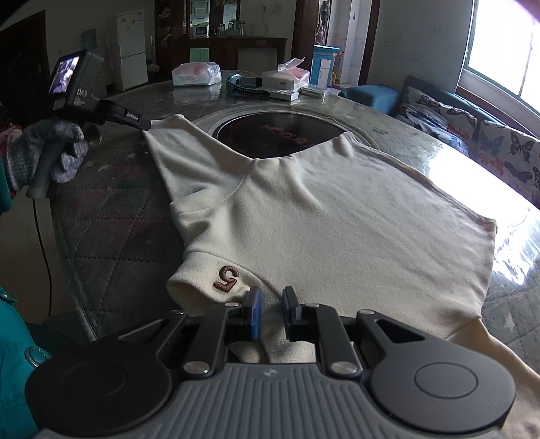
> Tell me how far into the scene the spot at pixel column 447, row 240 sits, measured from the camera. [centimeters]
21.8
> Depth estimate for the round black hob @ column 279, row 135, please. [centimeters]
37.1
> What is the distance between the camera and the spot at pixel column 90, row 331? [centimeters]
13.6
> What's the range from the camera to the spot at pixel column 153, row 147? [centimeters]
30.4
